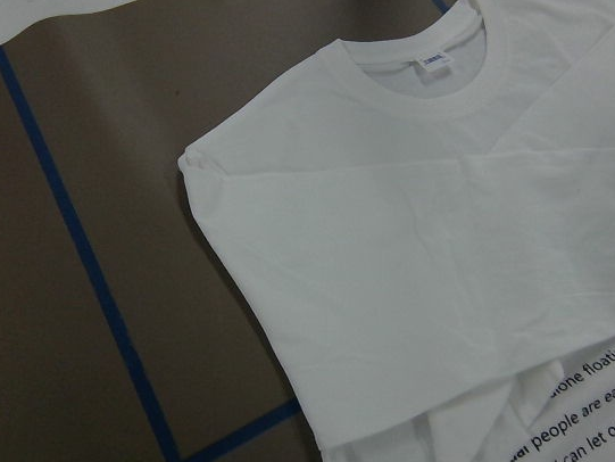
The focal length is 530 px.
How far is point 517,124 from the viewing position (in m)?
0.475

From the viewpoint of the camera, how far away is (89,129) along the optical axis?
0.443m

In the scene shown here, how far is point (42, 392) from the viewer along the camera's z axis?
1.170ft

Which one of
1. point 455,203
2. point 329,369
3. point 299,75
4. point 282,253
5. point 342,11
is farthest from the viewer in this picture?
point 342,11

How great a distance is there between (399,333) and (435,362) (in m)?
0.032

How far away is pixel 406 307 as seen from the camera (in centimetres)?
39.4

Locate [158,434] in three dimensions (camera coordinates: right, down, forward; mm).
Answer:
(-98, 134, 350)

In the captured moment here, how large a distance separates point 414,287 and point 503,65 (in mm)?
248

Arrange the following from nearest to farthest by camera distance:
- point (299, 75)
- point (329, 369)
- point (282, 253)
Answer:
1. point (329, 369)
2. point (282, 253)
3. point (299, 75)

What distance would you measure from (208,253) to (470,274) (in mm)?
203

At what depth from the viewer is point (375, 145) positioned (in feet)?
1.495

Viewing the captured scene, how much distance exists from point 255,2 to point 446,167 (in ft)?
0.804

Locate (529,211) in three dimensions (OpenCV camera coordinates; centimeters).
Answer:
(18.5, -1.7, 43.7)

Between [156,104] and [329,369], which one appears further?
[156,104]

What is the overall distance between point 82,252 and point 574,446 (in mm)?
380

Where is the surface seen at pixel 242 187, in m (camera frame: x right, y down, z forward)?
(-0.052, -0.035, 0.428)

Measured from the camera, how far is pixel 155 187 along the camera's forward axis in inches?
16.74

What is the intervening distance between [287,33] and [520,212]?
0.877 ft

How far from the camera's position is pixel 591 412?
0.370m

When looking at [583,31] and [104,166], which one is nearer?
[104,166]

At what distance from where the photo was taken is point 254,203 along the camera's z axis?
42.3 cm

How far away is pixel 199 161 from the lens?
43.4 cm

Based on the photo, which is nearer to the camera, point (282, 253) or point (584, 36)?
point (282, 253)
